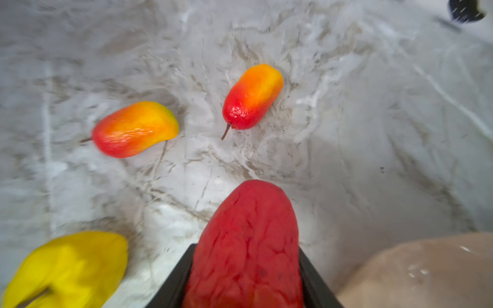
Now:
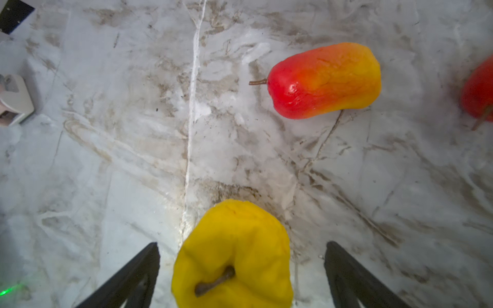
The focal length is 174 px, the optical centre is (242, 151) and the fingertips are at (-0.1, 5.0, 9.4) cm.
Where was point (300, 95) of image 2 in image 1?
[111, 144]
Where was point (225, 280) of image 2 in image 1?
[38, 299]
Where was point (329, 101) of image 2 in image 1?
[136, 142]
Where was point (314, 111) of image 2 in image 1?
[134, 150]
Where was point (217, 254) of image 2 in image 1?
[28, 284]
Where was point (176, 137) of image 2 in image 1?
[38, 196]
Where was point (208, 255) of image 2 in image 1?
[23, 284]
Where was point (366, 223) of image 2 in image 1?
[192, 214]
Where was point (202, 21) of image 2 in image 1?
[49, 94]
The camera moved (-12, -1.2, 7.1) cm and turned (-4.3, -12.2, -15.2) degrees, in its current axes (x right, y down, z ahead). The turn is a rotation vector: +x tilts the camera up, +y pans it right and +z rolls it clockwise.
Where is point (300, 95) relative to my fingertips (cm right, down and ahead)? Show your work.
Match in image 1: (111, 144)
Lens distortion: small
Corrected for the turn = (111, 144) rotated by (4.3, 12.2, 15.2) degrees = (167, 107)
Disparity in x = 167 - 300 = -133 px
Pixels from centre = 167 - 242 = -75 px
Depth = (focal length · move right - pixels from centre · move ahead) / disparity = (174 · (-12) - (-75) · 7.1) / (-133) = (-2088 - (-532.5)) / (-133) = -1555.5 / (-133) = 11.7 cm
Right of the camera ≈ 3.9 cm
Down from the camera ≈ -3.5 cm
Offset = (right, down, depth) - fingertips = (3.9, -3.5, 11.7) - (-0.1, 5.0, 9.4) = (4.0, -8.5, 2.3) cm
Between the fingers? no
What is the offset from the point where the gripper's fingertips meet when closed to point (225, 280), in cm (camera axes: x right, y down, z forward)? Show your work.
Match in image 1: (38, 299)
Lens distortion: small
Corrected for the turn = (38, 299) rotated by (4.3, 12.2, 15.2) degrees = (94, 213)
Disparity in x = 94 - 225 = -131 px
Pixels from centre = 94 - 242 = -148 px
Depth = (focal length · move right - pixels from centre · move ahead) / disparity = (174 · (-12) - (-148) · 7.1) / (-131) = (-2088 - (-1050.8)) / (-131) = -1037.2 / (-131) = 7.9 cm
Right of the camera ≈ -0.8 cm
Down from the camera ≈ 5.5 cm
Offset = (right, down, depth) - fingertips = (-0.8, 5.5, 7.9) - (-0.1, 5.0, 9.4) = (-0.7, 0.5, -1.5) cm
Between the fingers? yes
